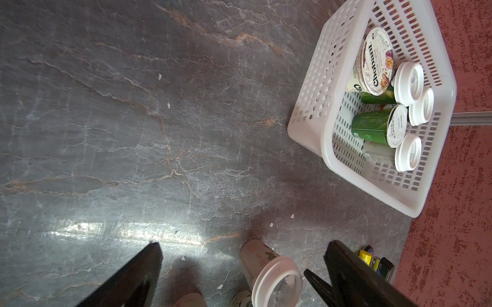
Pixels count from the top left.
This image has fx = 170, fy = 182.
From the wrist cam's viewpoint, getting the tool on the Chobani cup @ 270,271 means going down.
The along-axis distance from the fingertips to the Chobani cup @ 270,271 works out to 6.4 cm.
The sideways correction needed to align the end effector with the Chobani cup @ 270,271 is 3.3 cm right.
